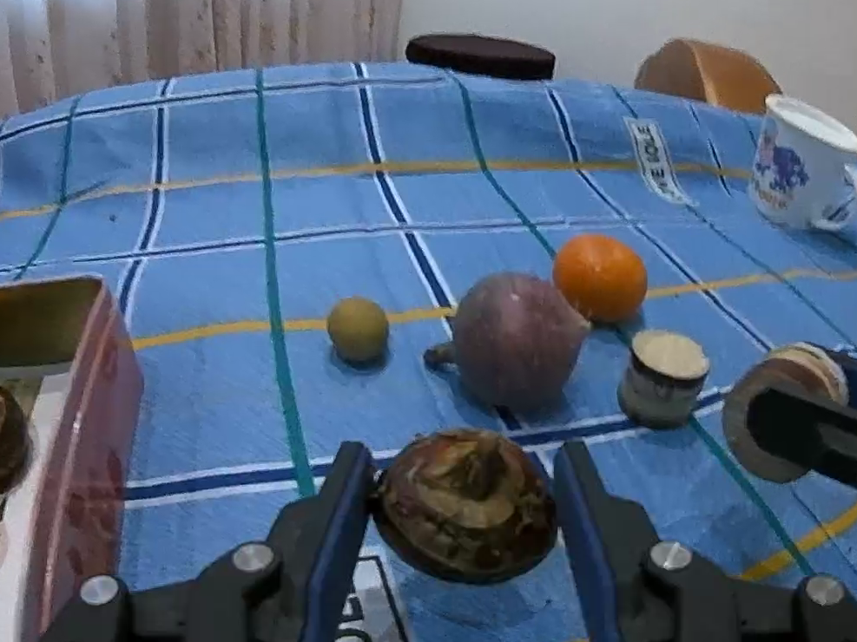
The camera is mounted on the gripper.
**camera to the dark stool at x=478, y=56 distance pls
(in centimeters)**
183.8

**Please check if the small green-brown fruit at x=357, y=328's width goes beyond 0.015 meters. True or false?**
True

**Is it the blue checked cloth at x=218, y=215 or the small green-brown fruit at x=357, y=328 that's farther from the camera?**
blue checked cloth

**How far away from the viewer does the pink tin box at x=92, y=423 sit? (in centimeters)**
13.3

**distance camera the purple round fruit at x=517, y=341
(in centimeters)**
17.8

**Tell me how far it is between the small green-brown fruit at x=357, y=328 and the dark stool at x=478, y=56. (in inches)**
75.6

